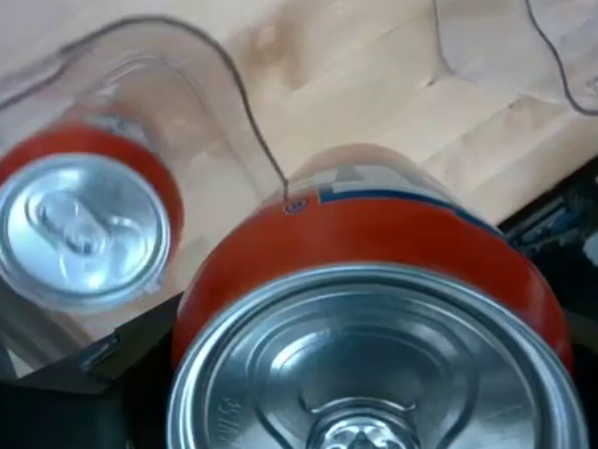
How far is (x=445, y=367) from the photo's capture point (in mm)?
61

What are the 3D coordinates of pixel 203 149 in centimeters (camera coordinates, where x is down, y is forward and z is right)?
(-4.7, 27.0, -6.0)

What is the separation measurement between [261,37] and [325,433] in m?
0.244

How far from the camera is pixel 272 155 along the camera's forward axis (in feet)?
0.939

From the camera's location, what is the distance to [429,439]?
0.202ft

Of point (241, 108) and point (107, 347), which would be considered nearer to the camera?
point (107, 347)

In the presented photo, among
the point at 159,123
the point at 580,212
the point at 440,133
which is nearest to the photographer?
the point at 159,123

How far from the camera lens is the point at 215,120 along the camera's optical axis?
266 mm

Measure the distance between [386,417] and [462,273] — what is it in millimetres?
23

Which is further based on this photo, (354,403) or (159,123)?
(159,123)

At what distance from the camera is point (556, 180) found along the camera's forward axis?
0.387 meters

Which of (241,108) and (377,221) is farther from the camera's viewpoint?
(241,108)

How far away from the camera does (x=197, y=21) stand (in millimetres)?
243

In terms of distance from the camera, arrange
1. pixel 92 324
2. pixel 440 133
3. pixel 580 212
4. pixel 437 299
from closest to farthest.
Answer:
pixel 437 299 < pixel 92 324 < pixel 440 133 < pixel 580 212

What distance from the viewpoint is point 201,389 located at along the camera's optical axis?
0.063 meters

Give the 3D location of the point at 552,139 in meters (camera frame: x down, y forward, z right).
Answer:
(-0.073, 0.368, 0.216)

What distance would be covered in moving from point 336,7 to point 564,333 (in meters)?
0.252

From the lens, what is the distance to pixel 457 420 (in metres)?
0.062

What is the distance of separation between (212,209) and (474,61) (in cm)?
21.6

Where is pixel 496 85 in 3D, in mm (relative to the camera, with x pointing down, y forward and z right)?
(-105, 328, 150)

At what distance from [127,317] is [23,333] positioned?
0.206 ft

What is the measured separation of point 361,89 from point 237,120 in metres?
0.087

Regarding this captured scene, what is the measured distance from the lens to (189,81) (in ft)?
0.831
